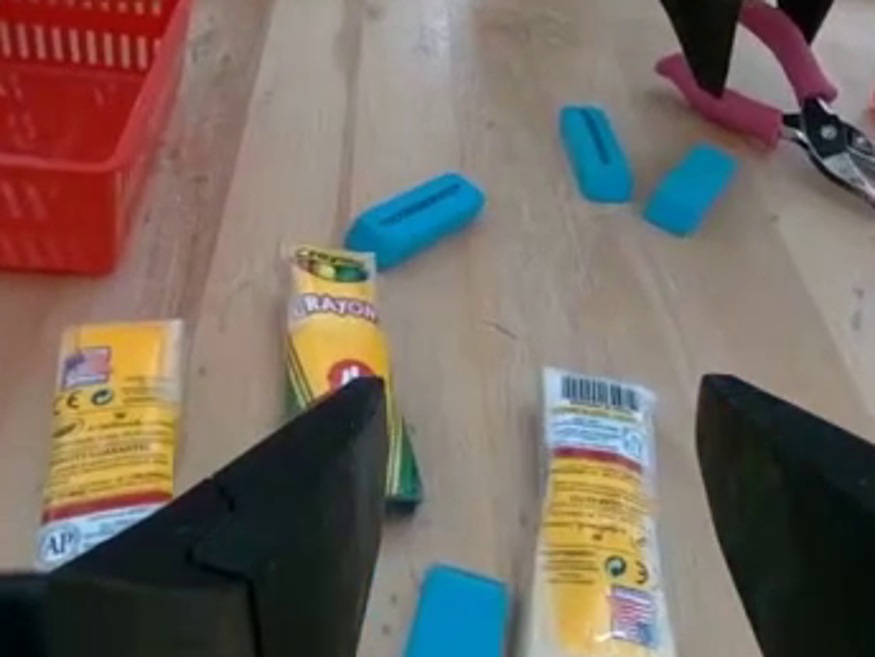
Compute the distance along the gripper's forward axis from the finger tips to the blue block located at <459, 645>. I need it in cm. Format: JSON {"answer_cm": 5.8}
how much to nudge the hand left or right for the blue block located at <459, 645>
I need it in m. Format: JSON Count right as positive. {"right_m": -0.012}
